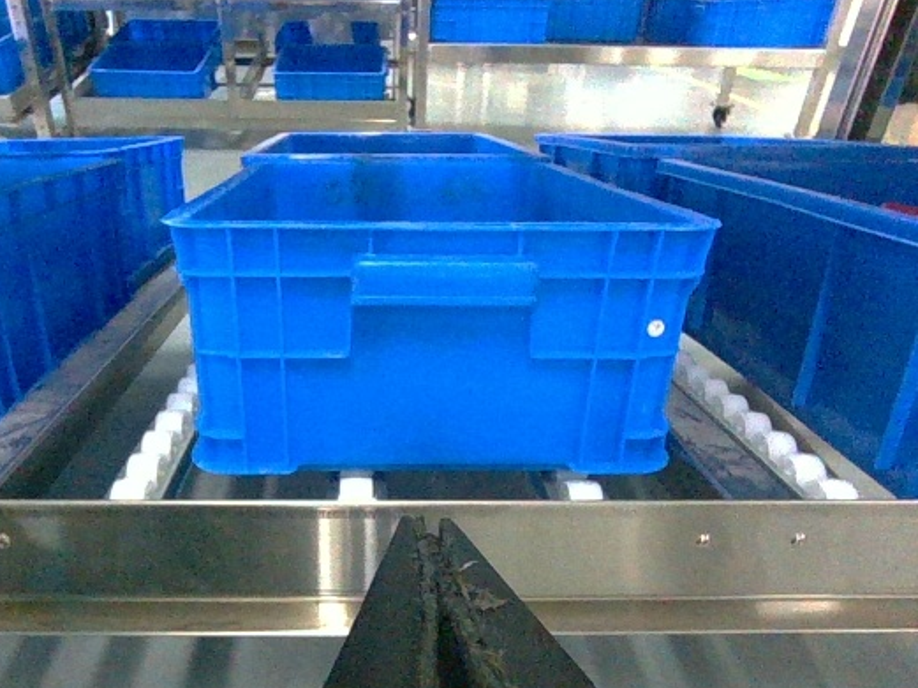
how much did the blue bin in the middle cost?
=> The photo can't tell me what the bin cost.
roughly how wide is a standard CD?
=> A standard CD is 12 cm across.
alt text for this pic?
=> Blue plastic bins on a metal rack with white rollers, seen from a robot's wrist or hand-held gripper.
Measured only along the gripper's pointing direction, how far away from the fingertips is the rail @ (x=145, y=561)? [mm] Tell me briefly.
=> 244 millimeters in the pointing direction.
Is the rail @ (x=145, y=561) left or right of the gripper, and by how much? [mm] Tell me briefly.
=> Should be 149 millimeters to the left.
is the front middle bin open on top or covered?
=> Open on top
